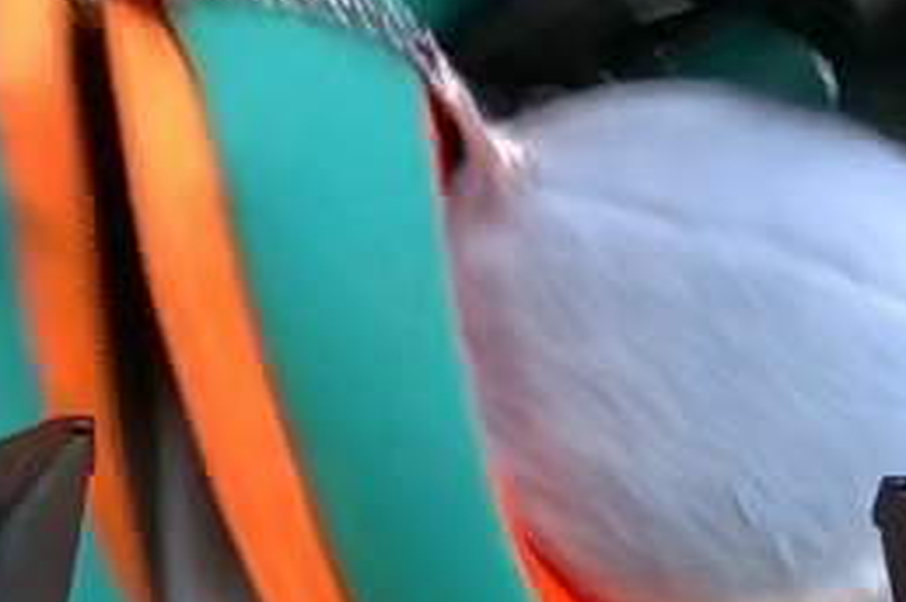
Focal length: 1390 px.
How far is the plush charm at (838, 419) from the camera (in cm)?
18.6
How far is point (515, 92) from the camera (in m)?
0.226
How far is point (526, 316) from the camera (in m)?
0.181
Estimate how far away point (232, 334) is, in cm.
15.4
